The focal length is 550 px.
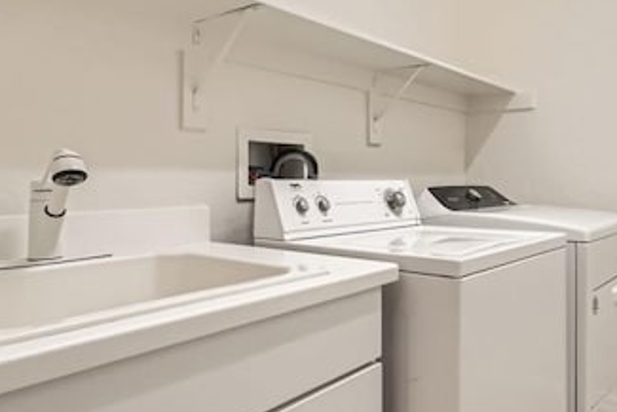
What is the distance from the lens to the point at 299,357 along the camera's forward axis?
953 millimetres

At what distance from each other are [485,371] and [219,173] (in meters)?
0.88

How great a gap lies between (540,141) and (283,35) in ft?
5.07

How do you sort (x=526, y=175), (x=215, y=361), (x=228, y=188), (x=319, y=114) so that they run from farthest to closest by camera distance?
(x=526, y=175) > (x=319, y=114) > (x=228, y=188) > (x=215, y=361)

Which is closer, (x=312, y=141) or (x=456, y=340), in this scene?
(x=456, y=340)

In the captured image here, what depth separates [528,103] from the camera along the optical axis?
8.48 ft

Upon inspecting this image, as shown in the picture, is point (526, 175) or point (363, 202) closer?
point (363, 202)

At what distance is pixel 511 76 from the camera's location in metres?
2.66

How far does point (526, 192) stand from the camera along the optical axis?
262cm

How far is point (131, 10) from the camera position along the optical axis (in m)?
1.36

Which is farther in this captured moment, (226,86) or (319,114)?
(319,114)

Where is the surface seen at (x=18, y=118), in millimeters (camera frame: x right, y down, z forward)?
(-612, -189, 1193)

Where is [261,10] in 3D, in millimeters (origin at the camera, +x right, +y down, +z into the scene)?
(-115, -485, 1334)

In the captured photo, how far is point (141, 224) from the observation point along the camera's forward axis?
4.49 feet

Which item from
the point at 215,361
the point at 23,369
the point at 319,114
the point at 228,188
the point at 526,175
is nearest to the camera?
the point at 23,369

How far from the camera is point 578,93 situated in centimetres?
245

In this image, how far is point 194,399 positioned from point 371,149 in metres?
1.50

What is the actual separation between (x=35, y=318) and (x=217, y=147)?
0.66 metres

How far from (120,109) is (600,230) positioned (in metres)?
1.46

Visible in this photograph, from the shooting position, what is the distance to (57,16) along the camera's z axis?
4.08 ft

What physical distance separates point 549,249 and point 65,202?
119 cm

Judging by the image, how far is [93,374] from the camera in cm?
68

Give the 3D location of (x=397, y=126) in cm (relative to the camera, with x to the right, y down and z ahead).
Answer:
(38, -34, 230)
